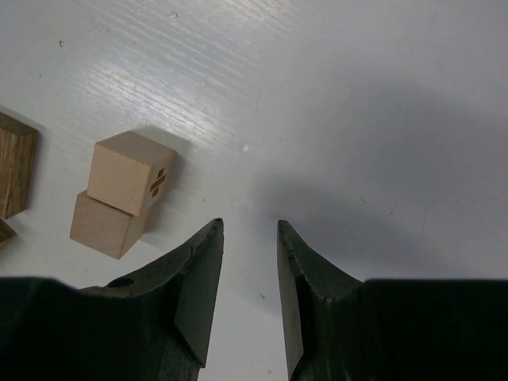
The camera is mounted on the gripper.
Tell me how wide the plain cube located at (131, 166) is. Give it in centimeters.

3.9 cm

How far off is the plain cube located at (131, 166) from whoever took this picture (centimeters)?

14.7 cm

